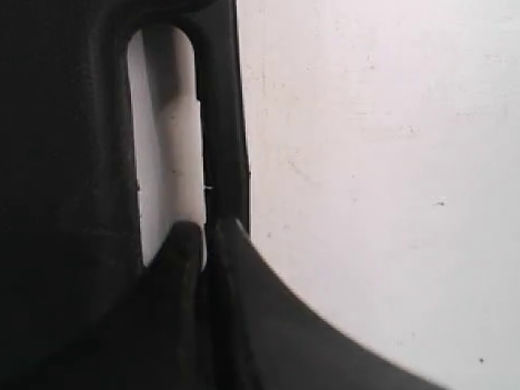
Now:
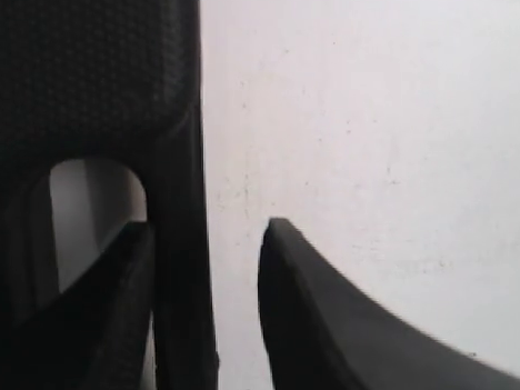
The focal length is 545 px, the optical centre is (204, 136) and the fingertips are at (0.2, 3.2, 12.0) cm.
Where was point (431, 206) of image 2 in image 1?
[402, 85]
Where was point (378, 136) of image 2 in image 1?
[359, 31]
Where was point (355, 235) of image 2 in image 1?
[345, 109]
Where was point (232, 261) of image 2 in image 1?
[256, 130]
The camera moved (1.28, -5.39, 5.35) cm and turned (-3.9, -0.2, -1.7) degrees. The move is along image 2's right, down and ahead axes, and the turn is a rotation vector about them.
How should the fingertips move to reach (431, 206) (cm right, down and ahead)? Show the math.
Same point in image 1: (402, 85)
Lens distortion: small
With the camera's turn undone = (402, 85) rotated by (3.9, 0.2, 1.7) degrees = (408, 53)
Parallax in y = 53 - 206 = -153 px
Pixels from centre = 53 - 136 = -83 px
Depth = (focal length * move down - pixels from centre * move ahead) / parallax = (545 * (-5.39) - (-83) * 5.35) / (-153) = (-2937.55 - (-444.05)) / (-153) = -2493.5 / (-153) = 16.3 cm
Right of the camera = (x - centre x) * depth / focal length = (431 - 204) * 16.3 / 545 = 6.8 cm
Down from the camera = (y - centre y) * depth / focal length = (206 - 136) * 16.3 / 545 = 2.1 cm
From the fingertips = (right, down, depth) - fingertips = (6.8, 2.1, 16.3) - (0.2, 3.2, 12.0) = (6.6, -1.1, 4.3) cm
Between the fingers? no
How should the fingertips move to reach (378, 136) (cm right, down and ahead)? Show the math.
Same point in image 1: (359, 31)
Lens distortion: small
With the camera's turn undone = (359, 31) rotated by (3.9, 0.2, 1.7) degrees = (367, -3)
Parallax in y = -3 - 136 = -139 px
Pixels from centre = -3 - 136 = -139 px
Depth = (focal length * move down - pixels from centre * move ahead) / parallax = (545 * (-5.39) - (-139) * 5.35) / (-139) = (-2937.55 - (-743.65)) / (-139) = -2193.9 / (-139) = 15.8 cm
Right of the camera = (x - centre x) * depth / focal length = (378 - 204) * 15.8 / 545 = 5.0 cm
Down from the camera = (y - centre y) * depth / focal length = (136 - 136) * 15.8 / 545 = 0.0 cm
From the fingertips = (right, down, depth) - fingertips = (5.0, 0.0, 15.8) - (0.2, 3.2, 12.0) = (4.8, -3.2, 3.8) cm
Between the fingers? no
